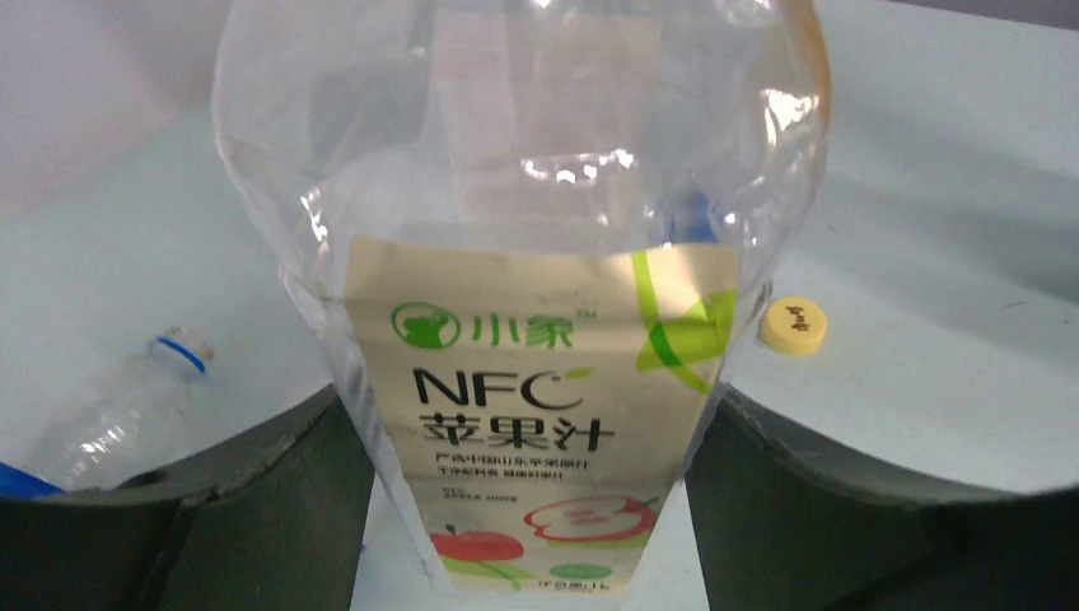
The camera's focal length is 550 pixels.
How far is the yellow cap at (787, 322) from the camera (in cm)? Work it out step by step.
Actual size ≈ 2.9 cm
Endpoints: (766, 312), (821, 340)
Size in pixels = sqrt((821 - 766)^2 + (340 - 312)^2) = 62 px
Distance = focal length * actual size / size in pixels = 550 * 2.9 / 62 = 25.7 cm
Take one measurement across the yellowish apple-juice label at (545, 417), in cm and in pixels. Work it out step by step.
Actual size ≈ 5.3 cm
Endpoints: (380, 414), (699, 420)
Size in pixels = sqrt((699 - 380)^2 + (420 - 414)^2) = 319 px
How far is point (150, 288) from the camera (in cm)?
36.3
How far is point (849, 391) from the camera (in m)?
0.261
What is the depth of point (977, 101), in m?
0.370
